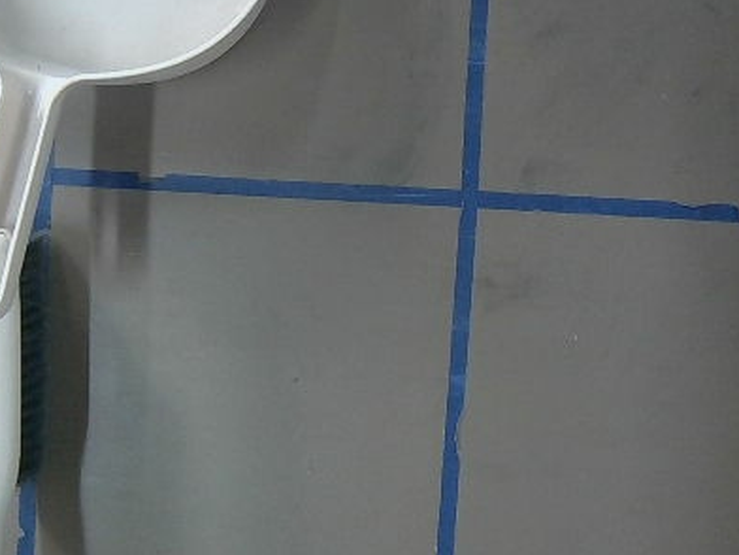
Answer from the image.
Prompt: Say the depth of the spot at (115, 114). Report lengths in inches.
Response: ~19.5 in.

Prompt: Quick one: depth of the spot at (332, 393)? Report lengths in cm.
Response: ~50.2 cm.

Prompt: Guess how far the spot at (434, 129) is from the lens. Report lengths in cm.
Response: ~49.4 cm.

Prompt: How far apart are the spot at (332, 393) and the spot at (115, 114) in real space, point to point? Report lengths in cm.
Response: ~20.3 cm.

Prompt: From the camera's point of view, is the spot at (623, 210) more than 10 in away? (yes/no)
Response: Yes.

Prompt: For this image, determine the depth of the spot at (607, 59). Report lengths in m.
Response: ~0.491 m.

